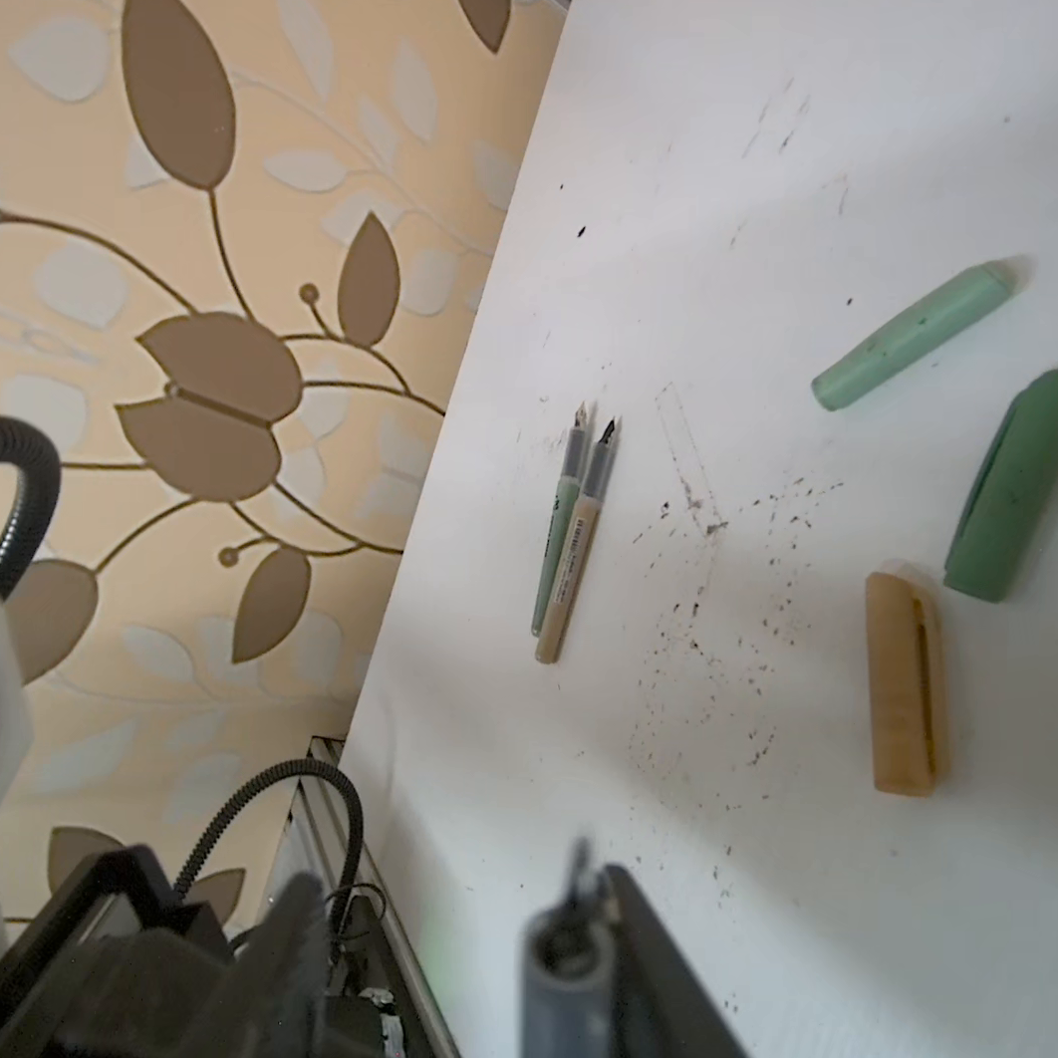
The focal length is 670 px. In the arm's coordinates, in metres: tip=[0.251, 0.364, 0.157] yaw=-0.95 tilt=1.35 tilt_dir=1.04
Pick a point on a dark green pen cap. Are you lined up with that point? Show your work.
Dark green pen cap: pixel (1034, 443)
Spot straight below the gripper: (1025, 972)
Error right in the image ~ 0.053 m
Error up in the image ~ 0.106 m
Image right, in the arm's axes = (cos(yaw), sin(yaw)) = (cos(-0.95), sin(-0.95)) = (0.582, -0.813)
Image up, in the arm's axes = (-sin(yaw), cos(yaw)) = (0.813, 0.582)
Move = error right * image right + error up * image up = 0.053 * (0.582, -0.813) + 0.106 * (0.813, 0.582) = (0.117, 0.019) m
Goal = tip + move = (0.251, 0.364) + (0.117, 0.019) = (0.368, 0.383) m
Length of the move = sqrt(0.117**2 + 0.019**2) = 0.119 m
Lined up (within 0.02 m)? 0.119 >= 0.02, so no
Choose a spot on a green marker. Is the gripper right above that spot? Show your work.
Green marker: pixel (576, 434)
Spot straight below the gripper: (1025, 972)
Error right in the image ~ -0.104 m
Error up in the image ~ 0.236 m
Image right, in the arm's axes = (cos(yaw), sin(yaw)) = (cos(-0.95), sin(-0.95)) = (0.582, -0.813)
Image up, in the arm's axes = (-sin(yaw), cos(yaw)) = (0.813, 0.582)
Move = error right * image right + error up * image up = -0.104 * (0.582, -0.813) + 0.236 * (0.813, 0.582) = (0.131, 0.222) m
Goal = tip + move = (0.251, 0.364) + (0.131, 0.222) = (0.382, 0.586) m
Length of the move = sqrt(0.131**2 + 0.222**2) = 0.258 m
Lined up (within 0.02 m)? 0.258 >= 0.02, so no
